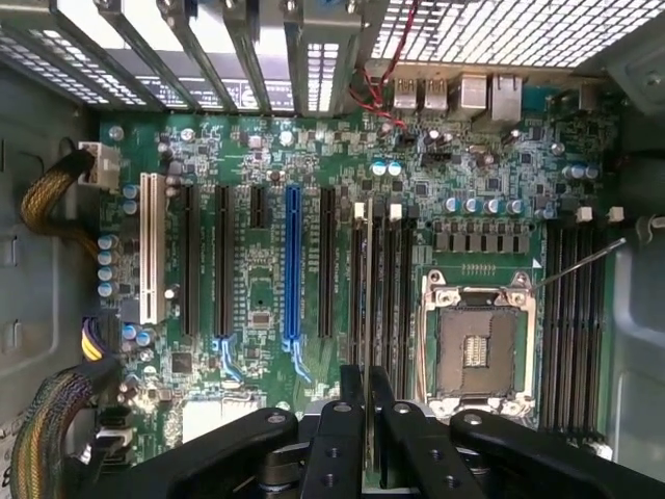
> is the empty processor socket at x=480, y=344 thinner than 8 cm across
yes
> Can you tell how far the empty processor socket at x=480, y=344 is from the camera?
About 25.6 cm from the camera.
